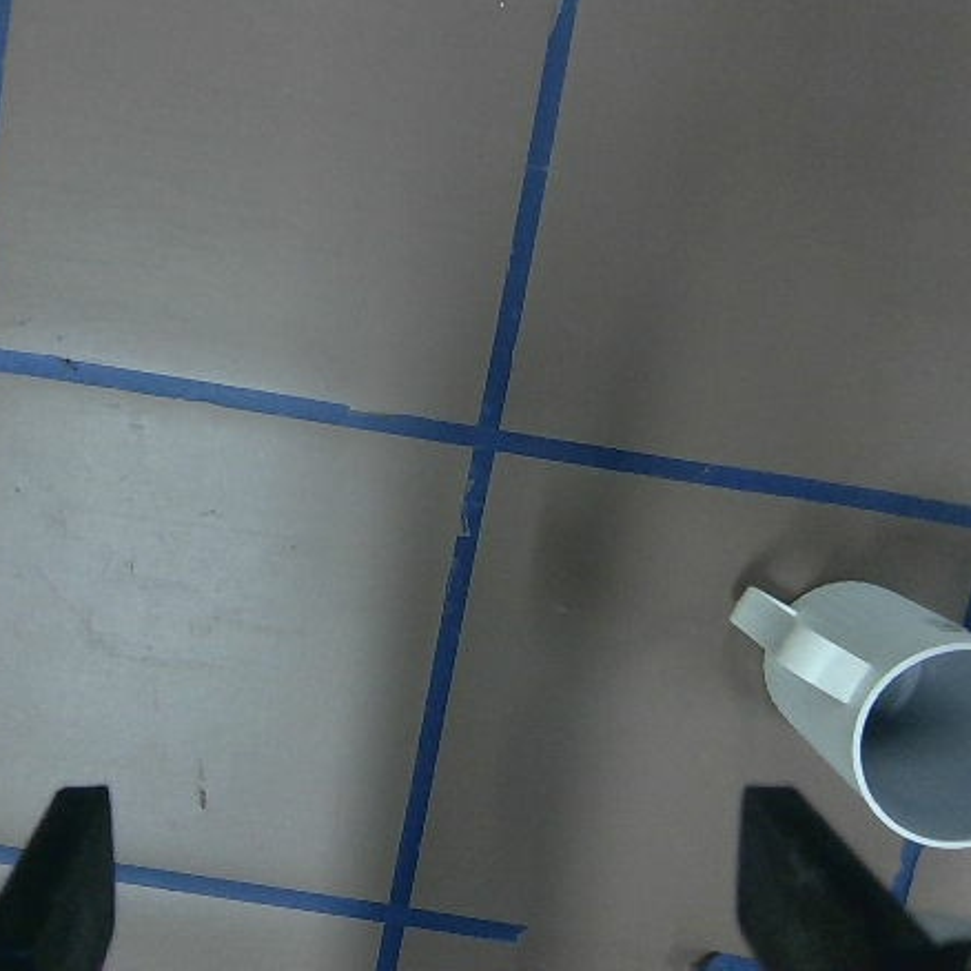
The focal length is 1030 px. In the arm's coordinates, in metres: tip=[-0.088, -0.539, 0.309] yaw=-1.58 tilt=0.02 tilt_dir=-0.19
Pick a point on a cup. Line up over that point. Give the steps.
Cup: at (921, 710)
Where the gripper would land: (369, 501)
Offset right in the picture ~ 0.248 m
Offset up in the picture ~ -0.099 m
Picture right, in the arm's axes = (cos(yaw), sin(yaw)) = (cos(-1.58), sin(-1.58)) = (-0.009, -1.000)
Picture up, in the arm's axes = (-sin(yaw), cos(yaw)) = (1.000, -0.009)
Move = offset right * picture right + offset up * picture up = 0.248 * (-0.009, -1.000) + (-0.099) * (1.000, -0.009) = (-0.101, -0.247) m
Goal = tip + move = (-0.088, -0.539) + (-0.101, -0.247) = (-0.189, -0.786) m
Distance to move = sqrt((-0.101)**2 + (-0.247)**2) = 0.267 m
Lined up before moving (within 0.02 m)? 0.267 >= 0.02, so no
